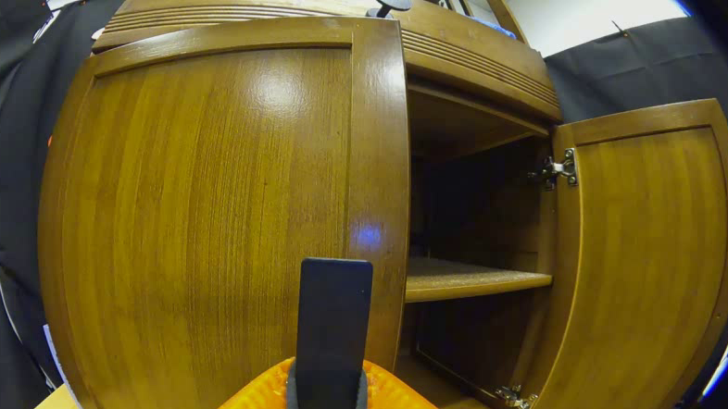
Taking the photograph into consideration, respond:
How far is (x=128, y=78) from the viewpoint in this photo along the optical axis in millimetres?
163

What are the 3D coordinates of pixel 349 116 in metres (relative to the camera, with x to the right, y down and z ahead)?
(-0.008, -0.061, 0.172)

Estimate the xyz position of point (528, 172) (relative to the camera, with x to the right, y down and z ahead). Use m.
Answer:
(0.239, -0.054, 0.380)

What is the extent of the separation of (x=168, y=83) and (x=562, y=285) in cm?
47.3

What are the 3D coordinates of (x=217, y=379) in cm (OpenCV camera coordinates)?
(-9.7, 13.8, 15.2)

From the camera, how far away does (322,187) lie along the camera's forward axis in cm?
16.9

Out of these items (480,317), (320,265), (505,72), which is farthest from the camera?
(480,317)

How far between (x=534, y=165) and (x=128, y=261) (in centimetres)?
47.2

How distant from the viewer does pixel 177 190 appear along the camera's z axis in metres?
0.164

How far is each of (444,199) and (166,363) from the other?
1.819 feet

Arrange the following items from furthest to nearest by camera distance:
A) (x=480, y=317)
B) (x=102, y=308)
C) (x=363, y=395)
(x=480, y=317) → (x=102, y=308) → (x=363, y=395)

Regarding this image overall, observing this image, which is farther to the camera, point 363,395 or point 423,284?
point 423,284

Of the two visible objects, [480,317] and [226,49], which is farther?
[480,317]

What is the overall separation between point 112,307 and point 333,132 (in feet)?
0.712

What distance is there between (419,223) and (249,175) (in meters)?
0.506

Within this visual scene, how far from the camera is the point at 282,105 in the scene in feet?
0.561

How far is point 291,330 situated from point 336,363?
0.062 m

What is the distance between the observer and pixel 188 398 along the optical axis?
0.480 ft

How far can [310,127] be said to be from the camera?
171mm

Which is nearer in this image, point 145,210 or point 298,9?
point 145,210

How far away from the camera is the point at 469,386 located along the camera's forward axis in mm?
425

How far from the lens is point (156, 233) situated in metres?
0.160

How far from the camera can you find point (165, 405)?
0.143m
